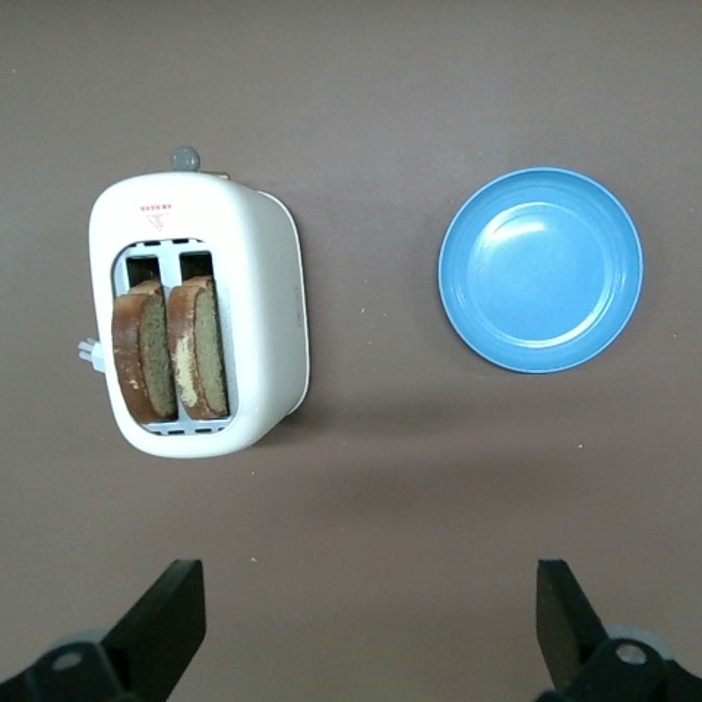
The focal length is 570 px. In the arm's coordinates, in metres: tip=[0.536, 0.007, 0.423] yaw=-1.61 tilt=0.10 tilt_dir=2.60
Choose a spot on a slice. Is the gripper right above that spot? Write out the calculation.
Slice: at (201, 388)
Spot straight below the gripper: (418, 345)
Offset right in the image: about -0.144 m
Offset up in the image: about 0.004 m
Image right, in the arm's axes = (cos(yaw), sin(yaw)) = (cos(-1.61), sin(-1.61)) = (-0.039, -0.999)
Image up, in the arm's axes = (-sin(yaw), cos(yaw)) = (0.999, -0.039)
Move = offset right * image right + offset up * image up = -0.144 * (-0.039, -0.999) + 0.004 * (0.999, -0.039) = (0.010, 0.144) m
Goal = tip + move = (0.536, 0.007) + (0.010, 0.144) = (0.546, 0.151) m
Length of the move = sqrt(0.010^2 + 0.144^2) = 0.144 m
Lined up (within 0.02 m)? 0.144 >= 0.02, so no
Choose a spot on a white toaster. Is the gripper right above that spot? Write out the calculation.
White toaster: at (171, 227)
Spot straight below the gripper: (418, 345)
Offset right in the image: about -0.172 m
Offset up in the image: about 0.116 m
Image right, in the arm's axes = (cos(yaw), sin(yaw)) = (cos(-1.61), sin(-1.61)) = (-0.039, -0.999)
Image up, in the arm's axes = (-sin(yaw), cos(yaw)) = (0.999, -0.039)
Move = offset right * image right + offset up * image up = -0.172 * (-0.039, -0.999) + 0.116 * (0.999, -0.039) = (0.123, 0.167) m
Goal = tip + move = (0.536, 0.007) + (0.123, 0.167) = (0.659, 0.174) m
Length of the move = sqrt(0.123^2 + 0.167^2) = 0.207 m
Lined up (within 0.02 m)? 0.207 >= 0.02, so no
